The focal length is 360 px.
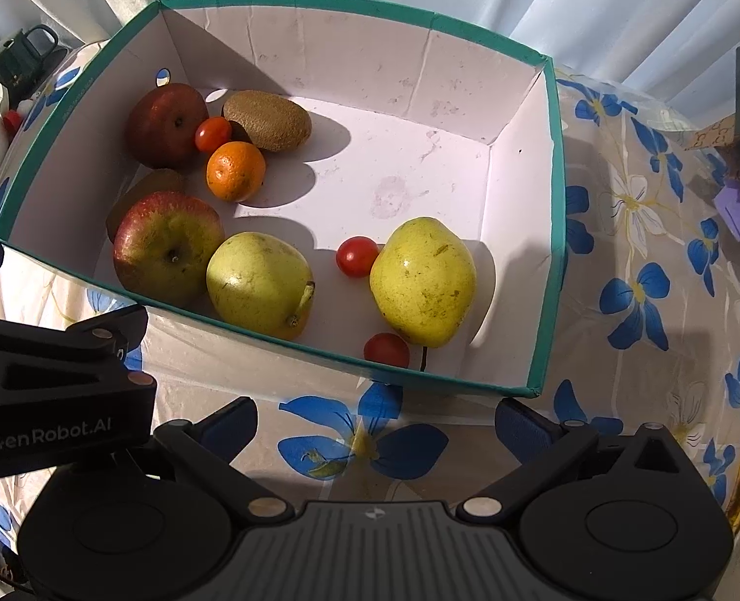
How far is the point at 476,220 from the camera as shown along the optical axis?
0.841ft

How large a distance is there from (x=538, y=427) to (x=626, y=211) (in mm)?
294

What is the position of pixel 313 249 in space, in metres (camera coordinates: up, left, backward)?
(0.034, 0.037, -0.239)

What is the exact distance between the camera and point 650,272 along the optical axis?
26.5cm

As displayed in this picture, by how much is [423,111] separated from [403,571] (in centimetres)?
28.8

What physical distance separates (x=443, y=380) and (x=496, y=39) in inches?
8.02

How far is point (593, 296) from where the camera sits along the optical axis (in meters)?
0.25

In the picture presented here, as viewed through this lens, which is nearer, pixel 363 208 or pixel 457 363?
pixel 457 363

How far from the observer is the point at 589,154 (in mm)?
284

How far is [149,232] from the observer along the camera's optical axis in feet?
0.53

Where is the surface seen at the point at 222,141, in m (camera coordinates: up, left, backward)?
(0.109, 0.100, -0.218)

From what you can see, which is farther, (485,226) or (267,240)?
(485,226)

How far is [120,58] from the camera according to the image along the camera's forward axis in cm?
16.6

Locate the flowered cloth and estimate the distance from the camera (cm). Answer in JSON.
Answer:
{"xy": [640, 277], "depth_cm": 26.2}

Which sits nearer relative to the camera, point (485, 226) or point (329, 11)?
point (329, 11)

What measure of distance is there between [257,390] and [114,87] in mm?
237

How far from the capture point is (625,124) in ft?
1.01

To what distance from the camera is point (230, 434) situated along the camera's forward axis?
10.2 centimetres
